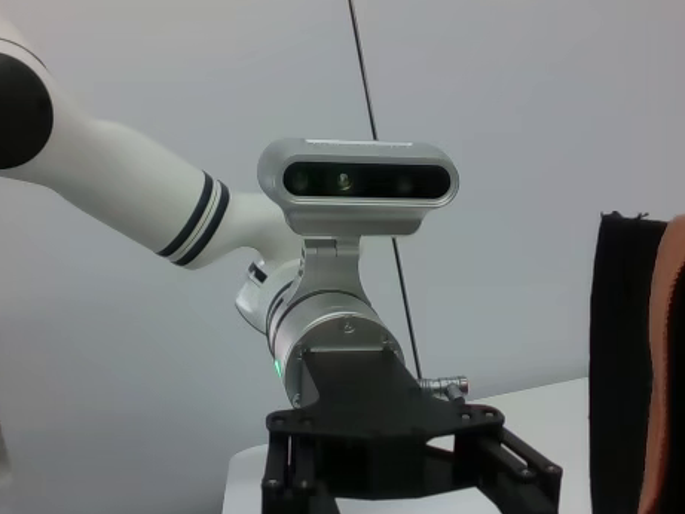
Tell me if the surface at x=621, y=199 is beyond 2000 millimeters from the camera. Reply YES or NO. NO
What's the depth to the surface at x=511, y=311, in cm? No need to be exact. Relative to the camera, the surface at x=511, y=311 sits at a depth of 87 centimeters.
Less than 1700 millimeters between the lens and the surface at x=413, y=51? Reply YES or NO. YES
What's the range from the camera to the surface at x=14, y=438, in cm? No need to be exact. The z-distance from the camera to the surface at x=14, y=438 is 84 centimeters.
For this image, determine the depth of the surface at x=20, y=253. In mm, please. The z-distance from the camera to the surface at x=20, y=253 is 828 millimeters.
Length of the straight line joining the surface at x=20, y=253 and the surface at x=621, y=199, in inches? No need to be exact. Taking depth into account, the surface at x=20, y=253 and the surface at x=621, y=199 are 22 inches apart.
